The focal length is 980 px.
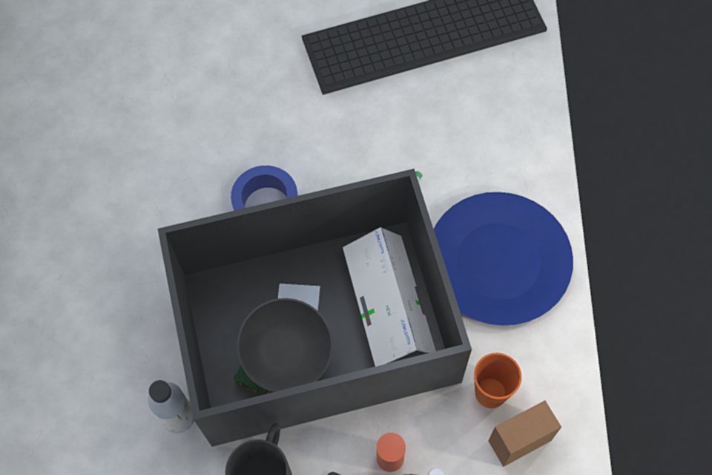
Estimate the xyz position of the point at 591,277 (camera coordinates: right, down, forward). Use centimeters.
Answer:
(54.5, 9.4, 225.7)

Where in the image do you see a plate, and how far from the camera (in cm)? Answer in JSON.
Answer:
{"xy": [504, 257], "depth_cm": 161.6}

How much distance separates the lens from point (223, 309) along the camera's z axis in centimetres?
158.6

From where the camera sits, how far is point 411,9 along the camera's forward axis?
1812 millimetres

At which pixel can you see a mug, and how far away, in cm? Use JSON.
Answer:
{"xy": [259, 456], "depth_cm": 148.6}

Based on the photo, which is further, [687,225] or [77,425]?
[687,225]

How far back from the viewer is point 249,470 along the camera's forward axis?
1477 millimetres

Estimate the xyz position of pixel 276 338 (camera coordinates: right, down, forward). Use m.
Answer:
(-0.125, 0.157, 1.524)

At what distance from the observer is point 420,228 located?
1507mm

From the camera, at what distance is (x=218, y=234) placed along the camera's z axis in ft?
4.950

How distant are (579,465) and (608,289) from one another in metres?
0.836

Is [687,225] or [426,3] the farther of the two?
[687,225]

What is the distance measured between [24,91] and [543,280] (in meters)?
0.983

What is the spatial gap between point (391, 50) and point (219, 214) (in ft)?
1.668

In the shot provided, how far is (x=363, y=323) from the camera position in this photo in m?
1.518

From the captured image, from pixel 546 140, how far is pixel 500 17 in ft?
0.859

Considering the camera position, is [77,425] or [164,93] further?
[164,93]

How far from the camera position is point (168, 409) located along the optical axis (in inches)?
55.18

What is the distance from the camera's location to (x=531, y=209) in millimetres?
1638
